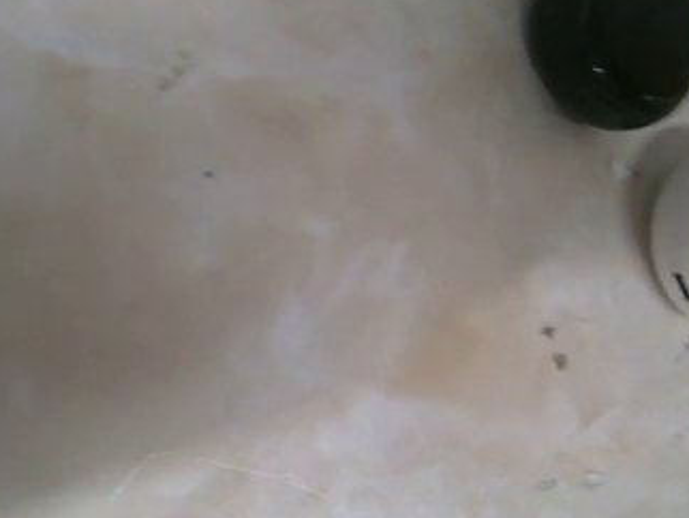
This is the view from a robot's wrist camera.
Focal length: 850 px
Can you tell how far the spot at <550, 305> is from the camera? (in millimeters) 215 mm from the camera.
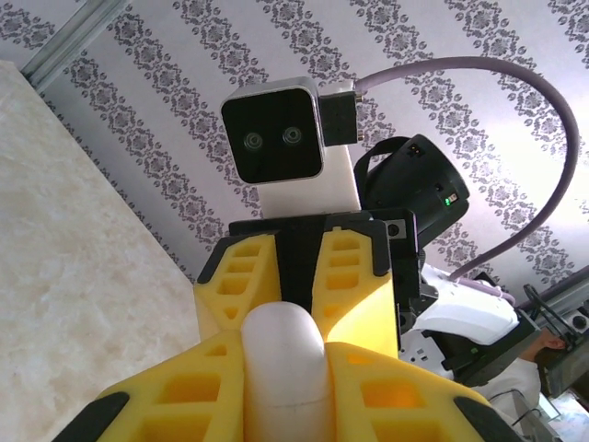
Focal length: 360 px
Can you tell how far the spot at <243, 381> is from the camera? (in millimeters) 69 mm from the camera.
